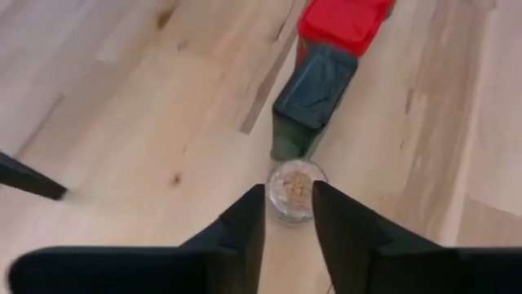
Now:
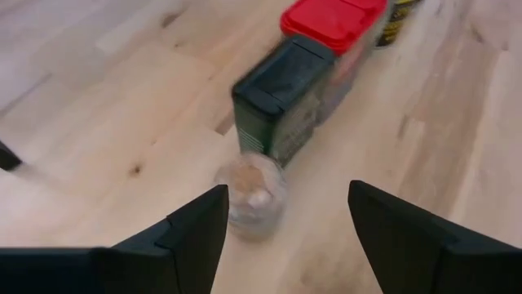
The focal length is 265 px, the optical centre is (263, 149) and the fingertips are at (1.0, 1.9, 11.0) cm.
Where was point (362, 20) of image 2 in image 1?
[376, 18]
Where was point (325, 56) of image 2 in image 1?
[349, 62]
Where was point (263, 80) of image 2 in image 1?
[300, 95]
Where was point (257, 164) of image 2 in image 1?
[303, 170]
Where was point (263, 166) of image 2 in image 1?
[309, 171]
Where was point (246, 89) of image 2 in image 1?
[286, 106]
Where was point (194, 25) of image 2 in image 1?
[191, 22]
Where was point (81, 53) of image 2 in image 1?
[84, 68]
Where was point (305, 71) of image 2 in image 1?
[337, 82]
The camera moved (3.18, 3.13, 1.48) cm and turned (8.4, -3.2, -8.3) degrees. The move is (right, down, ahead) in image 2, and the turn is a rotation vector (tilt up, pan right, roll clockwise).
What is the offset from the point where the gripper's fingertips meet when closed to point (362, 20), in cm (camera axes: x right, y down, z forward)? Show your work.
Match in image 1: (376, 18)
Lens distortion: small
Without the rotation = (376, 18) rotated by (-8.4, 3.2, 8.3) degrees = (402, 78)
Disparity in y = 78 - 20 = 58 px
Pixels from centre = 78 - 149 = -71 px
Depth = (focal length * move down - pixels from centre * move ahead) / disparity = (265 * 3.13 - (-71) * 1.48) / 58 = (829.45 - (-105.08)) / 58 = 934.53 / 58 = 16.1 cm
Right of the camera = (x - centre x) * depth / focal length = (362 - 263) * 16.1 / 265 = 6.0 cm
Down from the camera = (y - centre y) * depth / focal length = (20 - 149) * 16.1 / 265 = -7.8 cm
Offset = (right, down, depth) - fingertips = (6.0, -7.8, 16.1) - (1.0, 1.9, 11.0) = (5.0, -9.7, 5.1) cm
Between the fingers? no
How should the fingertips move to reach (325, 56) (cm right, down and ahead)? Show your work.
Match in image 1: (349, 62)
Lens distortion: small
Without the rotation = (349, 62) rotated by (-8.4, 3.2, 8.3) degrees = (371, 116)
Disparity in y = 116 - 56 = 60 px
Pixels from centre = 116 - 149 = -33 px
Depth = (focal length * move down - pixels from centre * move ahead) / disparity = (265 * 3.13 - (-33) * 1.48) / 60 = (829.45 - (-48.84)) / 60 = 878.29 / 60 = 14.6 cm
Right of the camera = (x - centre x) * depth / focal length = (325 - 263) * 14.6 / 265 = 3.4 cm
Down from the camera = (y - centre y) * depth / focal length = (56 - 149) * 14.6 / 265 = -5.1 cm
Offset = (right, down, depth) - fingertips = (3.4, -5.1, 14.6) - (1.0, 1.9, 11.0) = (2.4, -7.0, 3.6) cm
Between the fingers? no
